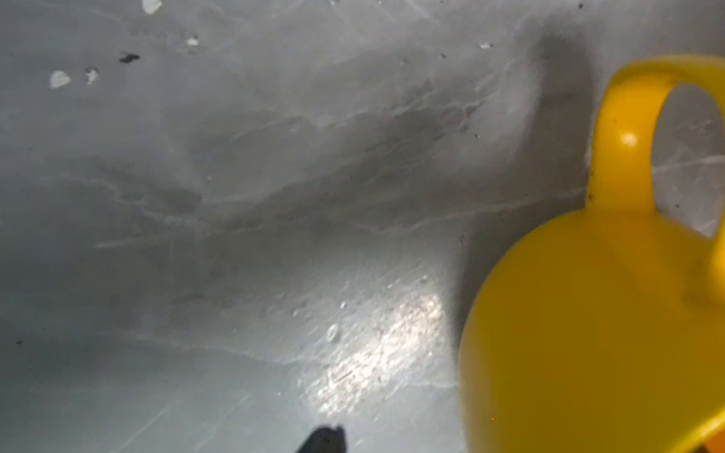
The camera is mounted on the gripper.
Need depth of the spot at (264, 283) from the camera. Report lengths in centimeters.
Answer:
17.4 centimeters.
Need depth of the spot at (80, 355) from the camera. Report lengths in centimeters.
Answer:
18.1 centimeters.
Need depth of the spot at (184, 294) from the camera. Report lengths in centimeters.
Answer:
17.6 centimeters.
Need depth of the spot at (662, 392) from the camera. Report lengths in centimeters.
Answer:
8.0 centimeters.
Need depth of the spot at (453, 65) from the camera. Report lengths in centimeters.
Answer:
15.6 centimeters.
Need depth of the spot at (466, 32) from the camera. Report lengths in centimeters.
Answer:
15.4 centimeters.
